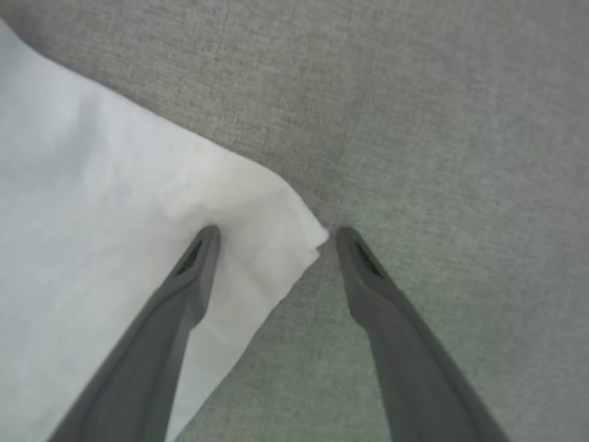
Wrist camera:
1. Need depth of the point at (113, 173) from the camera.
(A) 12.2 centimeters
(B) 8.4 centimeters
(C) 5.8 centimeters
(B)
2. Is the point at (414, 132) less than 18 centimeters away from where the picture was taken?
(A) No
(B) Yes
(B)
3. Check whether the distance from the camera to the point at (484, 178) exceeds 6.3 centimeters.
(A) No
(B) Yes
(B)
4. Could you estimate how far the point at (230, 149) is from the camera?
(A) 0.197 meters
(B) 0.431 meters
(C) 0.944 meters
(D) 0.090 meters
(D)
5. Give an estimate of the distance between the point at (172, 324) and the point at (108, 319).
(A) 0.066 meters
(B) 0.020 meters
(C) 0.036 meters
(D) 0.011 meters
(C)
